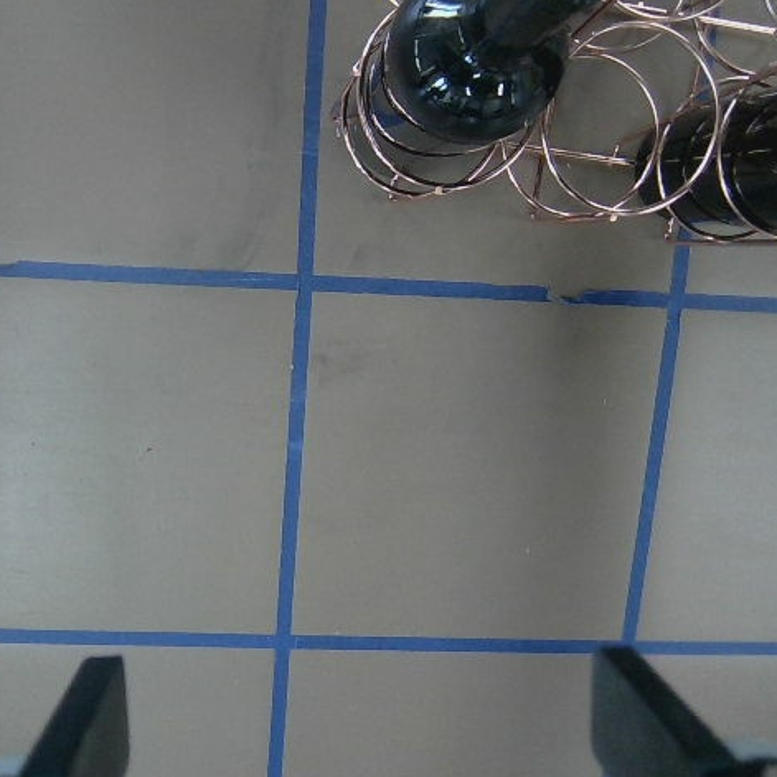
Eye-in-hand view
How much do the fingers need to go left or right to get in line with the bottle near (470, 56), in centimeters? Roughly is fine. 5 centimeters to the right
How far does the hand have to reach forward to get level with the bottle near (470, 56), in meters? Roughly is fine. approximately 0.13 meters
